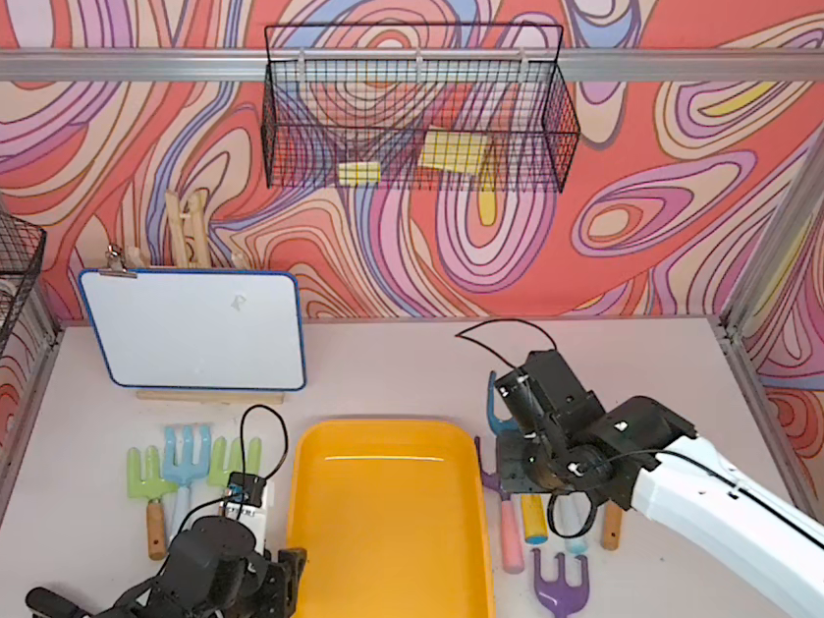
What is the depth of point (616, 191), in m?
1.08
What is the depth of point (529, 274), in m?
1.20
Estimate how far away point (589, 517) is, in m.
0.66
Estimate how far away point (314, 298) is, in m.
1.23
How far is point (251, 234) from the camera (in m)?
1.14
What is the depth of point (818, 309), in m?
1.05
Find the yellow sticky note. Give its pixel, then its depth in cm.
(446, 150), 91.0 cm
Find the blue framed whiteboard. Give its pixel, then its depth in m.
(234, 331), 0.994 m
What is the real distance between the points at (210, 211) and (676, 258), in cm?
75.1
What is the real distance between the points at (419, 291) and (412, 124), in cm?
30.0
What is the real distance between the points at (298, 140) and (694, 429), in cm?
69.4
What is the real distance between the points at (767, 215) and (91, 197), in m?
1.03
